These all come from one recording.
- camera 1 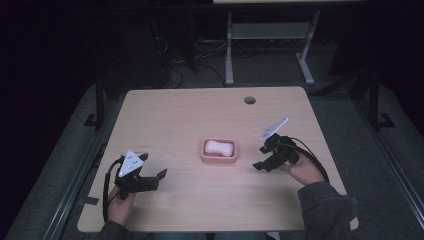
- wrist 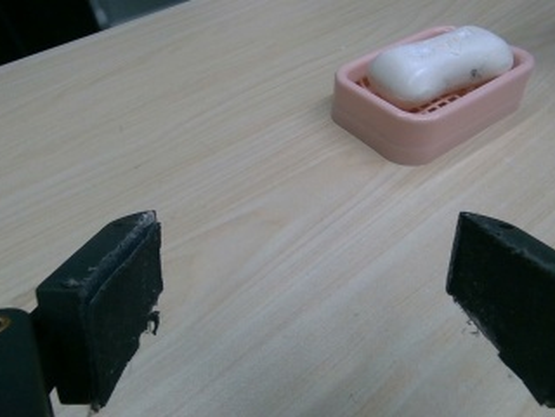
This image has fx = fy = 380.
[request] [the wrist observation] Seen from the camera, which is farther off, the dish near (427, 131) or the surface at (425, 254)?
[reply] It would be the dish near (427, 131).
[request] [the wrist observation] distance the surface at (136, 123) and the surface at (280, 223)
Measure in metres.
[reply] 0.155 m or so.
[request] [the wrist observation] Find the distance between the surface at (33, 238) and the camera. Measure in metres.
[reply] About 0.226 m from the camera.
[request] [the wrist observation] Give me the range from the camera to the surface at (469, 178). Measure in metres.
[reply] It's roughly 0.233 m from the lens.
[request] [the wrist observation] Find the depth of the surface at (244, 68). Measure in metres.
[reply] Around 0.340 m.
